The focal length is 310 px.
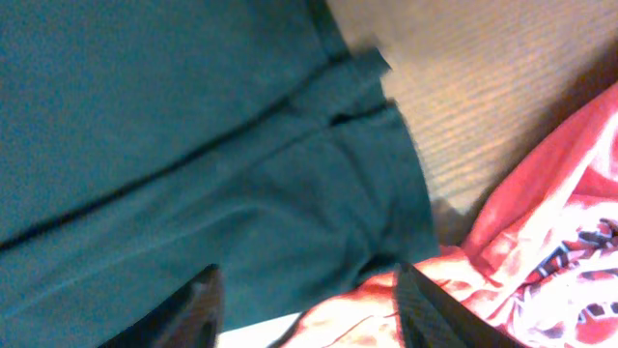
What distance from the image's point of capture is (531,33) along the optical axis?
17.4cm

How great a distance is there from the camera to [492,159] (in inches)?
7.72

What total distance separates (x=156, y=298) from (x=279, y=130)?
0.161 meters

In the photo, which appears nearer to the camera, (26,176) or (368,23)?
(368,23)

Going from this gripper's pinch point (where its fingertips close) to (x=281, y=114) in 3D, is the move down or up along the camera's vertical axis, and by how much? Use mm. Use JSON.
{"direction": "up", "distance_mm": 70}

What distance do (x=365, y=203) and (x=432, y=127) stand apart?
6.3cm

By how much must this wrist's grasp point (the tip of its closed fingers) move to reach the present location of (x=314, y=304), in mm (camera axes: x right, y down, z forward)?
(6, 59, 128)

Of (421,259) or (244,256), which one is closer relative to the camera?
(421,259)

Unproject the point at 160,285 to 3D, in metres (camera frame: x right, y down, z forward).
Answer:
(-0.109, 0.085, 0.233)

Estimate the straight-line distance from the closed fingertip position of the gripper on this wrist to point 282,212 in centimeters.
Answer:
11.8

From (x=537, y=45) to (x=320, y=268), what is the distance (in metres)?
0.190

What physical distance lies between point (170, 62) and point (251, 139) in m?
0.066

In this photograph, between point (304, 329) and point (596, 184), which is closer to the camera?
point (596, 184)

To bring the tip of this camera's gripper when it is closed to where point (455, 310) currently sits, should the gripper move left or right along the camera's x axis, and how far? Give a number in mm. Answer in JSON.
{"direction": "right", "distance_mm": 31}

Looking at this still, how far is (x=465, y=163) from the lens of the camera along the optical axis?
198 millimetres

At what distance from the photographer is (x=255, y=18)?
178mm

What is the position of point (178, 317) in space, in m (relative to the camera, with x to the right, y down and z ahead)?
(-0.026, 0.030, 0.064)

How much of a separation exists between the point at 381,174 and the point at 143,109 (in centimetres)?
15.6

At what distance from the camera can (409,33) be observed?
0.580 feet

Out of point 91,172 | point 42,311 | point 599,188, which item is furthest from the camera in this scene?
point 42,311

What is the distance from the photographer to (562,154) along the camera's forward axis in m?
0.172

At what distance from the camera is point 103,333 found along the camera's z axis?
24.9 centimetres

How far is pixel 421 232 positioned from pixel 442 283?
0.036m

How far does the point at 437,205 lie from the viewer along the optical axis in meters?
0.206

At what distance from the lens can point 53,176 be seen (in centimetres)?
21.1

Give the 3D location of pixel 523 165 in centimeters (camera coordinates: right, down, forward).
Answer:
(13.2, -0.4, 18.8)

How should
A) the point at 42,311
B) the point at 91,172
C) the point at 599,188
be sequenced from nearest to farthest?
the point at 599,188
the point at 91,172
the point at 42,311
